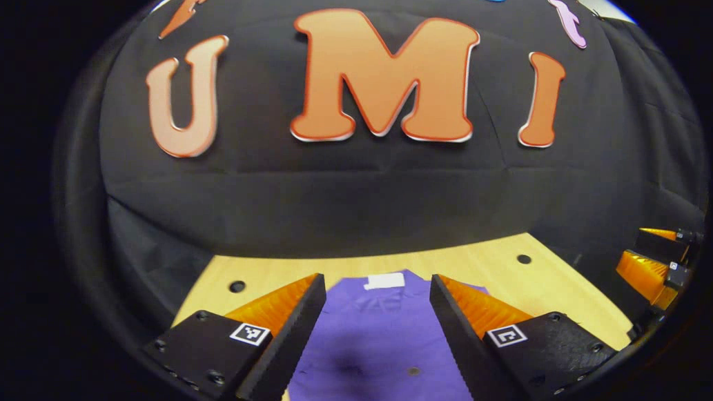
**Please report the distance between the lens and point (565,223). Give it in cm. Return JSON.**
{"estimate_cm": 60.1}

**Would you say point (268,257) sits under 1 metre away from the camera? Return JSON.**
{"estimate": true}

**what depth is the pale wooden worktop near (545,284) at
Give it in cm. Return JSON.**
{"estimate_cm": 41.7}

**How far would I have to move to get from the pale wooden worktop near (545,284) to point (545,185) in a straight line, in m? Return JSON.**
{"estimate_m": 0.345}

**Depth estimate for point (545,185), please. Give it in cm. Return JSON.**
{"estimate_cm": 49.2}

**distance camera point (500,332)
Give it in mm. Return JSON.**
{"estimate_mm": 63}

